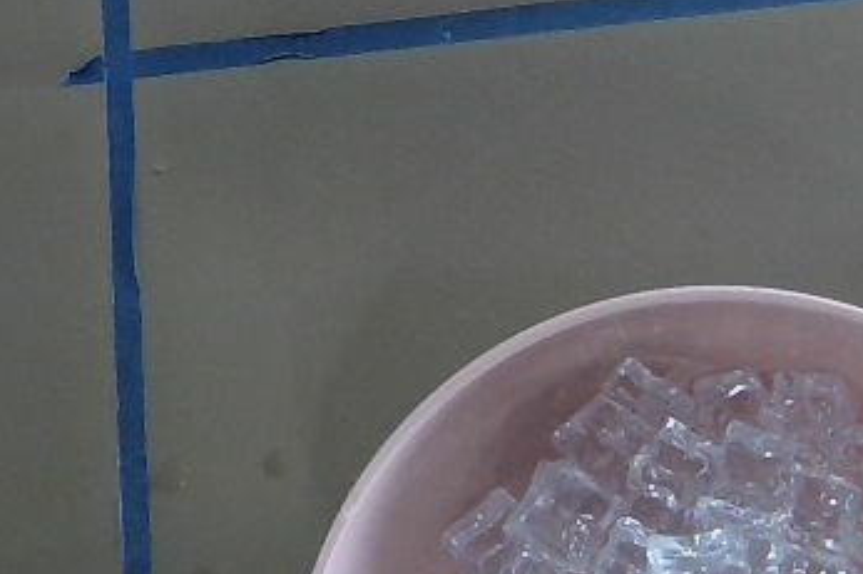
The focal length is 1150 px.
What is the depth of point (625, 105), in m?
0.374
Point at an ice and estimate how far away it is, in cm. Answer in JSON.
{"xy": [565, 513], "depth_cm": 32.1}
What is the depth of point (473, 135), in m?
0.379
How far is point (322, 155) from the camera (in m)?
0.384
